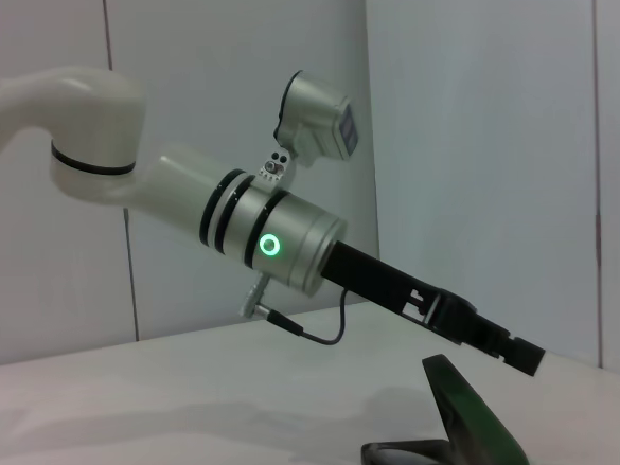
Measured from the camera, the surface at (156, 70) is 32.3 in away.
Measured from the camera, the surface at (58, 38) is 30.0 in away.
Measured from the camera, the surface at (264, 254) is 16.7 in away.
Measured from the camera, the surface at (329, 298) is 39.4 in away.
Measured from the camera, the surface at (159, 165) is 17.0 in away.
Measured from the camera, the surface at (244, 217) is 16.6 in away.
